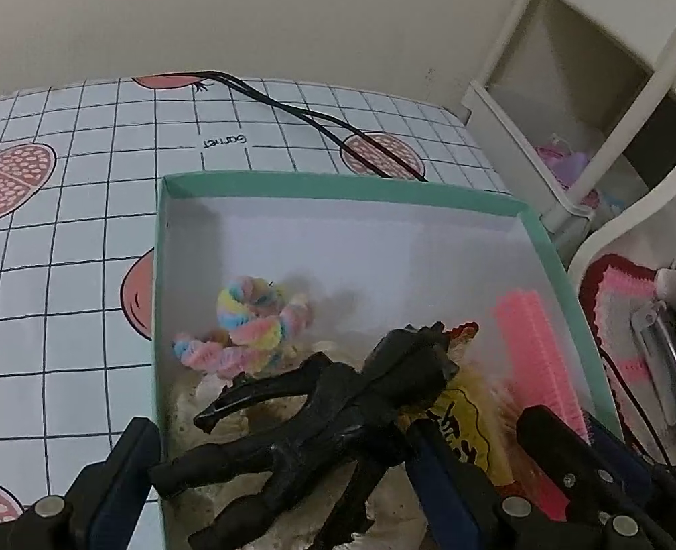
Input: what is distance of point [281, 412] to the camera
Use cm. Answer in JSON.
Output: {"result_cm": 12.9}
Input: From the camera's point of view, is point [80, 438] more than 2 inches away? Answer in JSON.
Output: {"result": true}
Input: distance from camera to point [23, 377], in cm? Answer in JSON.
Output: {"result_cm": 13.4}
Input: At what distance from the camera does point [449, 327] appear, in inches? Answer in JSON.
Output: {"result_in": 8.3}
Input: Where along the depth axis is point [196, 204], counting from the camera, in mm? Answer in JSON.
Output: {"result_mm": 196}
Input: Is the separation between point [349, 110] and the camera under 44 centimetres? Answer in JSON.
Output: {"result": true}
